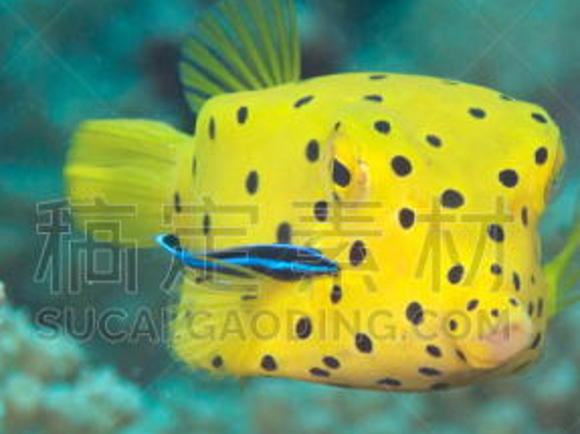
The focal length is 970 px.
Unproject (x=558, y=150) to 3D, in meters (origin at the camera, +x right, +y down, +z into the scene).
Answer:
(0.79, -0.19, 2.89)

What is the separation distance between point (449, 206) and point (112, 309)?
311 centimetres

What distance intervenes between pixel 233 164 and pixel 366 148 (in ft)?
2.05

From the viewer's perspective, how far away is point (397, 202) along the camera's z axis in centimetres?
276

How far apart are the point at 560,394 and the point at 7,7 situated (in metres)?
3.85

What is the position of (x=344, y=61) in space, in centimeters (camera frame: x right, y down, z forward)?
(34, -96, 610)

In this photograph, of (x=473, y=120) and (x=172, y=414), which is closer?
(x=473, y=120)

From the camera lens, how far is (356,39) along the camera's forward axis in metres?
6.16

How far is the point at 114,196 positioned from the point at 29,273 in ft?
5.79

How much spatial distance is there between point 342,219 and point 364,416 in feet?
5.25

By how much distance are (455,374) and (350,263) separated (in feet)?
1.43

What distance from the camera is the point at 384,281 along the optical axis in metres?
2.75

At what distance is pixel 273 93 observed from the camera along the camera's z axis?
129 inches

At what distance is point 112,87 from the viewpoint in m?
5.99

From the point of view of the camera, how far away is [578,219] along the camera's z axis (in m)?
3.45

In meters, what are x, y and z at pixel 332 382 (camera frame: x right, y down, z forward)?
(0.13, 0.52, 3.00)

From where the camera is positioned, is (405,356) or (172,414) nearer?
(405,356)

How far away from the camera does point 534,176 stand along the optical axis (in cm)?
281

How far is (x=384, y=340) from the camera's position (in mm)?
2710

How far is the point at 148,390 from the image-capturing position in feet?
15.6
